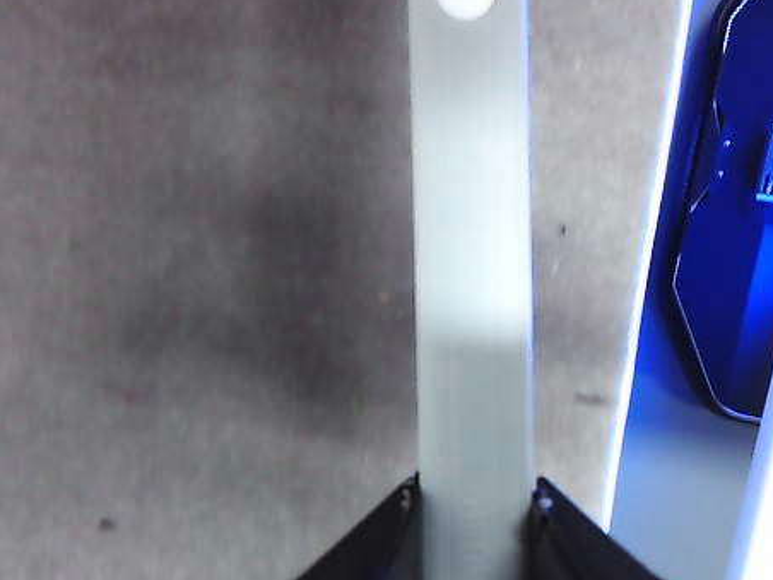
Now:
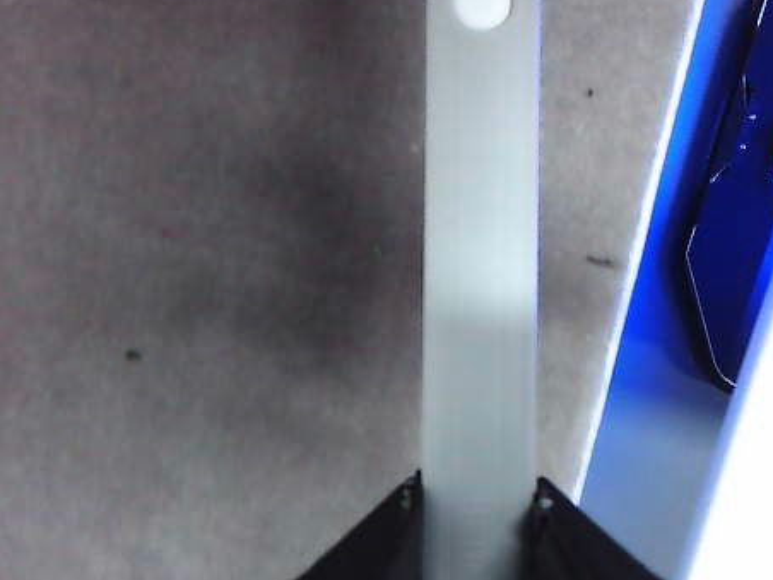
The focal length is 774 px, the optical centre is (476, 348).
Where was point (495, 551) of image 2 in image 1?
moved
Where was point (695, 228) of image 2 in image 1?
[679, 257]
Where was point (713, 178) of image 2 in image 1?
[693, 207]
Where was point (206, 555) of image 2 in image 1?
out of view
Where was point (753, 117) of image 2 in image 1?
[727, 143]
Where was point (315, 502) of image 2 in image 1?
out of view
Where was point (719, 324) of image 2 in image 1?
[712, 352]
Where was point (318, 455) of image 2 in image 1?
out of view
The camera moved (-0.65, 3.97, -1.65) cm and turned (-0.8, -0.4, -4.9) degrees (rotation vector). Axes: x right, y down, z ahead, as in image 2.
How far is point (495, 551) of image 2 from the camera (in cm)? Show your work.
Match in image 1: it moved, so can't triangulate
Estimated depth ≈ 11.6 cm
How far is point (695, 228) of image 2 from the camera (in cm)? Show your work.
Match in image 1: (679, 257)
Lens distortion: small
With the camera's turn undone = (679, 257) rotated by (0.8, 0.4, 4.9) degrees = (693, 264)
Shift in y = 264 - 228 = 36 px
Pixels from centre = 264 - 348 = -84 px
Depth = (focal length · move down - pixels from centre · move ahead) / shift = (774 · 3.97 - (-84) · (-1.65)) / 36 = (3072.78 - 138.6) / 36 = 2934.18 / 36 = 81.5 cm
